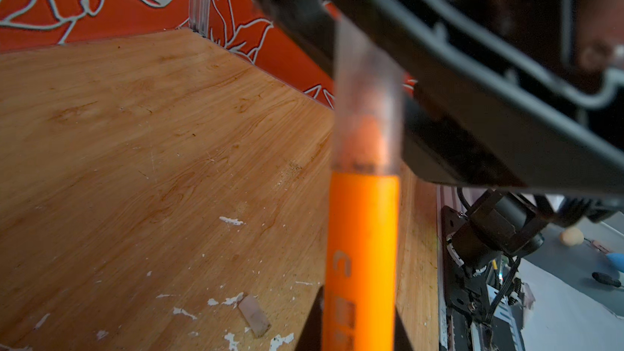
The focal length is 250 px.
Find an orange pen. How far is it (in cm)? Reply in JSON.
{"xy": [358, 311], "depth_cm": 4.9}
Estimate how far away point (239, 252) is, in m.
0.295
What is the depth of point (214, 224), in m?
0.307
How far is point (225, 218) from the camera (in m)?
0.318
